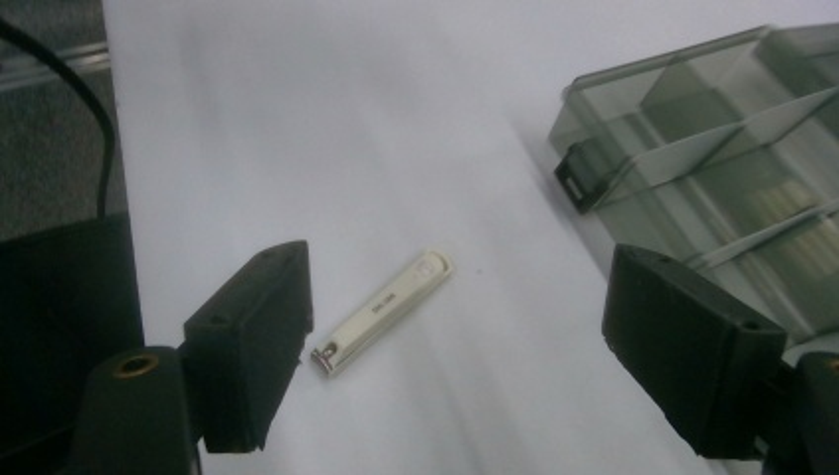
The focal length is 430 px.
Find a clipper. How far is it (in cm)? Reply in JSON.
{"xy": [384, 309], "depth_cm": 17.4}
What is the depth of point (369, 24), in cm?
26.5
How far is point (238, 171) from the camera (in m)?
0.213
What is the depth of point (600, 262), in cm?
20.6
